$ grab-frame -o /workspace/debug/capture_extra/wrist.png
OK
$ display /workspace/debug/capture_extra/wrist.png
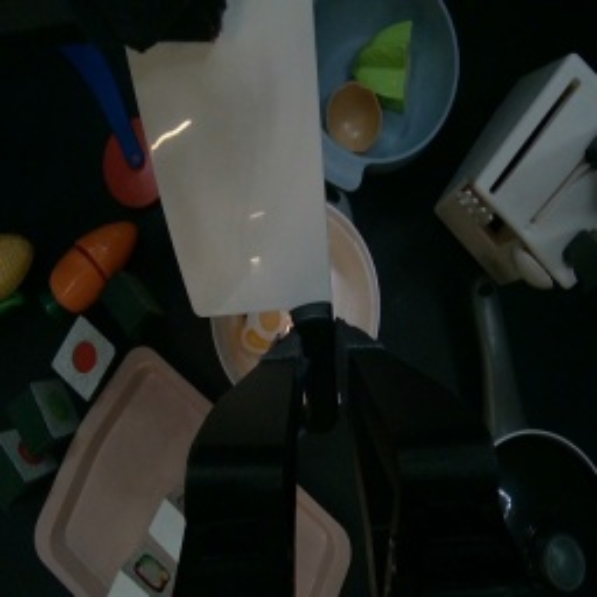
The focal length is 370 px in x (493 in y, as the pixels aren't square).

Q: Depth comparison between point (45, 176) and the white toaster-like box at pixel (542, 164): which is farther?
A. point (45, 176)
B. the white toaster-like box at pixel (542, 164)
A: A
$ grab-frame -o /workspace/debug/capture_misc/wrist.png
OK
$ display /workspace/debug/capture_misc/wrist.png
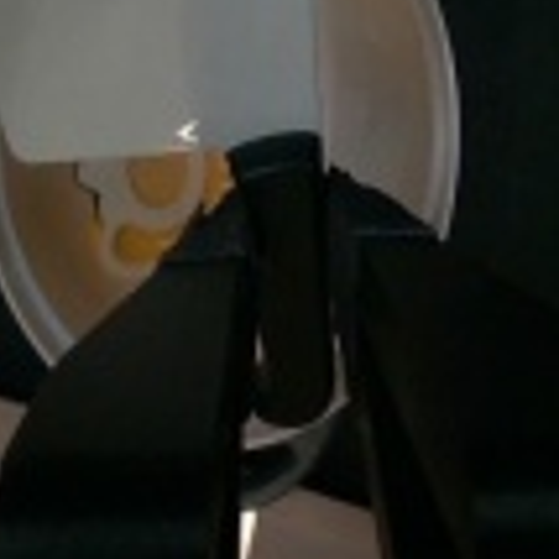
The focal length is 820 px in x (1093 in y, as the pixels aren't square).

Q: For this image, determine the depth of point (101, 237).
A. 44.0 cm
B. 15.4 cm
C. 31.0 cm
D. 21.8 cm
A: D
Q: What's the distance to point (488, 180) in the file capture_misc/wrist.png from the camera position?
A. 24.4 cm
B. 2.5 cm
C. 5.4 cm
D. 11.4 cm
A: A
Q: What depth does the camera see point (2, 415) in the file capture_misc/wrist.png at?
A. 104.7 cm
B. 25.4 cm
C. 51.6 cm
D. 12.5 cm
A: B
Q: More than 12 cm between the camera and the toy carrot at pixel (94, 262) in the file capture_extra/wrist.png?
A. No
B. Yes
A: B
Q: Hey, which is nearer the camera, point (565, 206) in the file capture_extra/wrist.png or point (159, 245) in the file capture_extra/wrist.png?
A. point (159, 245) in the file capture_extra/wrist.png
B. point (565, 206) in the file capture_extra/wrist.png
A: B
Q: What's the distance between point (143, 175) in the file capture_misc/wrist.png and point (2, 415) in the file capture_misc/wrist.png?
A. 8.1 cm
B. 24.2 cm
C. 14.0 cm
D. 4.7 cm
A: A
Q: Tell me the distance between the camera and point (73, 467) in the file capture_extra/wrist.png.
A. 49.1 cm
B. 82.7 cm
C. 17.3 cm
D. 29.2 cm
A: D
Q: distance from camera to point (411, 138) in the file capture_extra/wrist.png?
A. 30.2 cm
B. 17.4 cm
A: A
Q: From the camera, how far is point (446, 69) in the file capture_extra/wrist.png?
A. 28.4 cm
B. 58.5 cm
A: A
